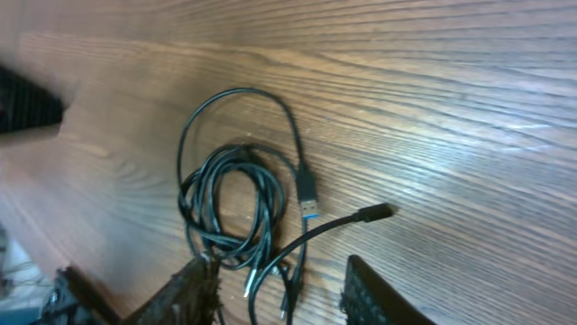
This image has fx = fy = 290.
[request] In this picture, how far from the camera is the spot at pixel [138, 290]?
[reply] It's about 0.37m away.
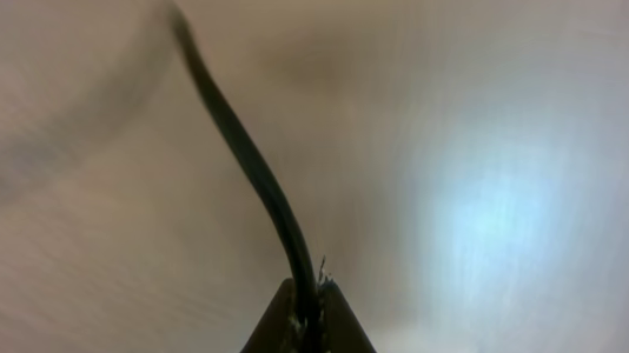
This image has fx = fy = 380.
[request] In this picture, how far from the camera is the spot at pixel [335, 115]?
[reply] It's about 0.23m away.
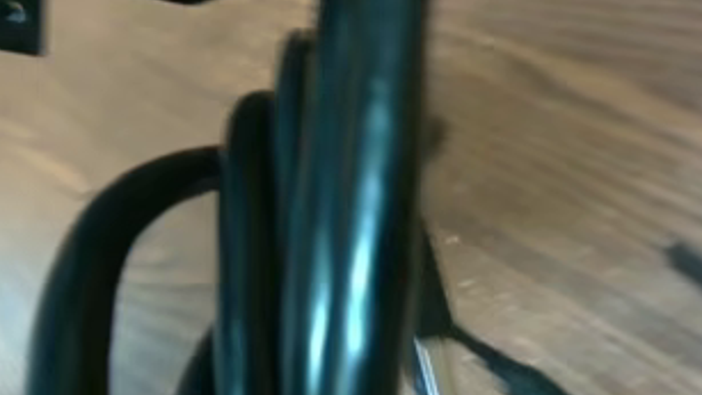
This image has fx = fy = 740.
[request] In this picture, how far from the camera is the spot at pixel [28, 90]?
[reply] It's about 0.55m away.
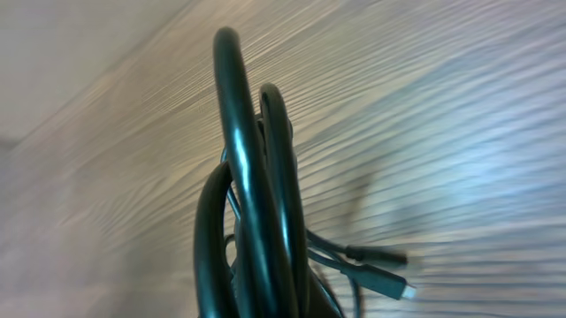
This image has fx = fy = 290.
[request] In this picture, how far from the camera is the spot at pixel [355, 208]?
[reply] It's about 0.23m away.
